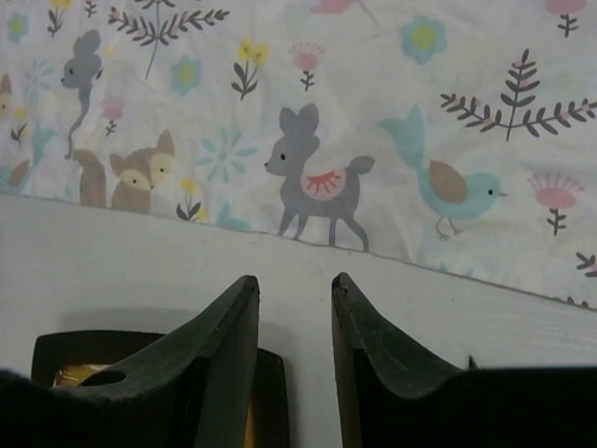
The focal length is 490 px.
Which has the larger depth value, point x=31, y=184 or point x=211, y=180?
point x=31, y=184
Is point x=173, y=217 further away from the camera than point x=231, y=369?
yes
So how far away from us is point x=11, y=143 in this picture (meters)? Roughly is fine.
around 0.40 m
Depth to point x=540, y=161, please. Measure in meters. Roughly is fine.
around 0.24 m
How far away does point x=184, y=11 sit from the point where this was shot (meters)? Roughly is fine.
around 0.34 m
How far is it from point x=11, y=143 over to point x=184, y=11 (meters)? Roughly is fine.
around 0.19 m
